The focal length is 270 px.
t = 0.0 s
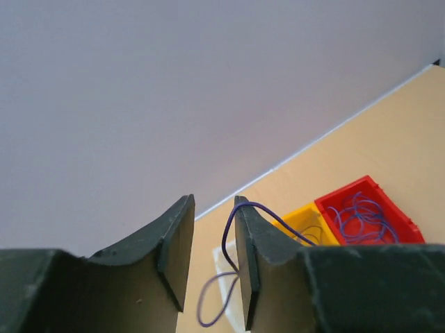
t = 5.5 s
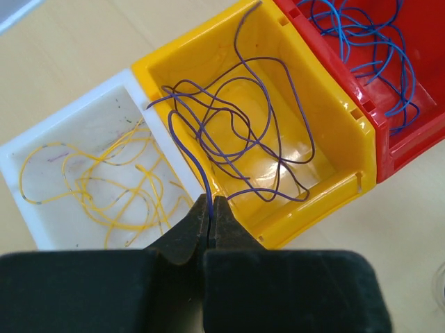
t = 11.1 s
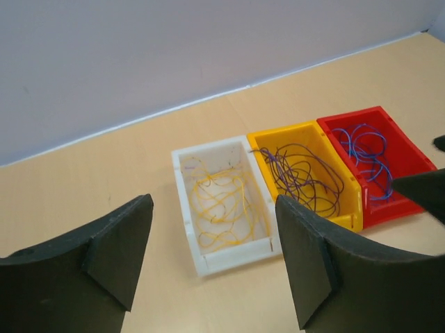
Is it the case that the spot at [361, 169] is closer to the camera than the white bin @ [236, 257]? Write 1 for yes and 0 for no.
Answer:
0
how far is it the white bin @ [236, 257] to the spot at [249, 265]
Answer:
41 mm
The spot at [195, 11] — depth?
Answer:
455 mm
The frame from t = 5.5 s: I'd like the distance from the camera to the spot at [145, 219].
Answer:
260 mm
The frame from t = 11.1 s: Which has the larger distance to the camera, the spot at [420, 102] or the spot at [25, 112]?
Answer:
the spot at [420, 102]
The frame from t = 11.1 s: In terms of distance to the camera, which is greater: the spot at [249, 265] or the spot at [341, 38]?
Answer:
the spot at [341, 38]
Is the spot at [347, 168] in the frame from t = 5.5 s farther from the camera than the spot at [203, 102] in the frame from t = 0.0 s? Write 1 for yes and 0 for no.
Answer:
0
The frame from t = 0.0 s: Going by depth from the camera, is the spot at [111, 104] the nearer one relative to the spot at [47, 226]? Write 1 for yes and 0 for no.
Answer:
1
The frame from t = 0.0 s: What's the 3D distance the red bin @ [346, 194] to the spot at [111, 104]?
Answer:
501 mm
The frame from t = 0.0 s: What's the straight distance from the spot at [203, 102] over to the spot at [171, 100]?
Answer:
69 mm
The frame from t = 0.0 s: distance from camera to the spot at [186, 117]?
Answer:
595 mm
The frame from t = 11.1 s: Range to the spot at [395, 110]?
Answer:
562 mm
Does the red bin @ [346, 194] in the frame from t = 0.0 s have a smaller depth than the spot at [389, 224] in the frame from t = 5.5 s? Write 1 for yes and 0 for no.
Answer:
0
